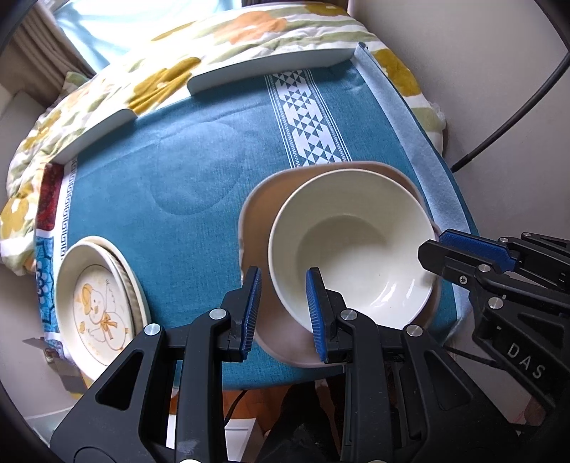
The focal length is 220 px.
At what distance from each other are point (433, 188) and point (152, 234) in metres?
0.332

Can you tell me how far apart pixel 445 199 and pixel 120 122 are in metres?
0.483

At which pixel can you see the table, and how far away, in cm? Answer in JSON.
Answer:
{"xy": [185, 171], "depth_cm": 25.3}

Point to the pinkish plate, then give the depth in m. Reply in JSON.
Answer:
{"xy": [257, 217], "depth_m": 0.156}

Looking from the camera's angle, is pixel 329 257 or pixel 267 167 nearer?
pixel 329 257

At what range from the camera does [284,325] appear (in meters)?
0.135

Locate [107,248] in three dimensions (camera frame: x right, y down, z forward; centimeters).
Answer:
(-20.3, 3.4, 18.6)

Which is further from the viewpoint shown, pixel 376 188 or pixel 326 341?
pixel 376 188

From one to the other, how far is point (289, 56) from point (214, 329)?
13.37 inches

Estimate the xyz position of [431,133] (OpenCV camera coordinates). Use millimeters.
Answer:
(499, -294, 579)

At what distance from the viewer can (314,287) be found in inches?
3.80

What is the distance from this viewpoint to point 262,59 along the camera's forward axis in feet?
0.841

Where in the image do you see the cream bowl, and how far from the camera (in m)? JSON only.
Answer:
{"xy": [351, 246], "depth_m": 0.153}

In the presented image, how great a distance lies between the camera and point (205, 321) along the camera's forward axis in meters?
0.070

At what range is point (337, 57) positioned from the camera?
0.872 feet

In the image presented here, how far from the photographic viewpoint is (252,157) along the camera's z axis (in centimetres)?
24.6

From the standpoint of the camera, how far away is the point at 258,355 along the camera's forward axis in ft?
0.610

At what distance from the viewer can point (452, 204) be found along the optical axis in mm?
178

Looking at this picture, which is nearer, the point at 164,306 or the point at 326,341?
the point at 326,341

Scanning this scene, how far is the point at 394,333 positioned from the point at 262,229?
11.0cm
